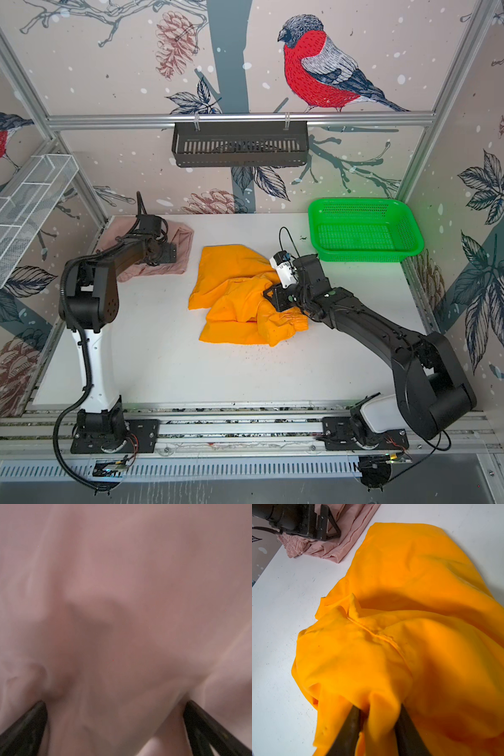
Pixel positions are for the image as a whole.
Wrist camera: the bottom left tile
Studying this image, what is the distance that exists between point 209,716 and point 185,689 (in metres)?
0.019

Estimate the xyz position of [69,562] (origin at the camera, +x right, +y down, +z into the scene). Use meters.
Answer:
(-0.039, -0.044, 0.094)

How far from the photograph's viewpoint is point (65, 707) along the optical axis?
91 mm

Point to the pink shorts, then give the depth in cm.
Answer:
(109, 595), 9.4 cm

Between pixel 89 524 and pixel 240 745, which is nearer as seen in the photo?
pixel 240 745

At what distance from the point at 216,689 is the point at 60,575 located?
0.129m

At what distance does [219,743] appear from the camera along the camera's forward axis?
0.070m

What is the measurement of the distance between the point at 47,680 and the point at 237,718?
0.129m

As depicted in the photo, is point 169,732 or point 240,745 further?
point 169,732

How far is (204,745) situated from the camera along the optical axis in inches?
3.35

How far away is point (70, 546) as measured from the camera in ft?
0.310

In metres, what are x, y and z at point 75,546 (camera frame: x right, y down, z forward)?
(-0.035, -0.054, 0.094)

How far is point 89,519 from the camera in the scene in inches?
3.71

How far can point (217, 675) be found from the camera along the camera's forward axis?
0.341 feet

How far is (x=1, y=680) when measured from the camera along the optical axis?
3.52 inches

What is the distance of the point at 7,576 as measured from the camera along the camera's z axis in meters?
0.095

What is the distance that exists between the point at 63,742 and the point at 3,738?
0.036 metres

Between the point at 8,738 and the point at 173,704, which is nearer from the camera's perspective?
the point at 8,738
